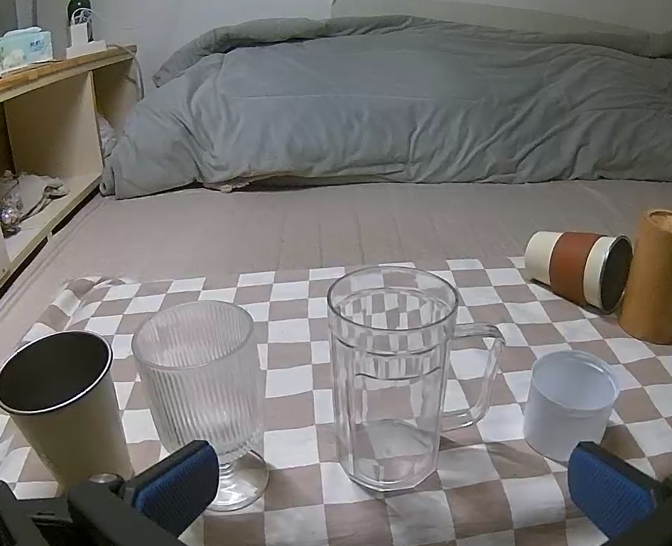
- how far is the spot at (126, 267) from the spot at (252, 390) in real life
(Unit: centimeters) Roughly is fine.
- About 57 cm
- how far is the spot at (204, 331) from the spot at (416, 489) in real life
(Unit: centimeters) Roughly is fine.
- About 17 cm
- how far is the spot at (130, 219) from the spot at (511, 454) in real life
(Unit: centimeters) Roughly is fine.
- About 84 cm
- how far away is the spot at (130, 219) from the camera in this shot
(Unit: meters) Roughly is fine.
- About 0.97 m
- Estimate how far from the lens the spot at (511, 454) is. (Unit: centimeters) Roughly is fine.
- About 35 cm
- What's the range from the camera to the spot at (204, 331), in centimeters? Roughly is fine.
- About 31 cm
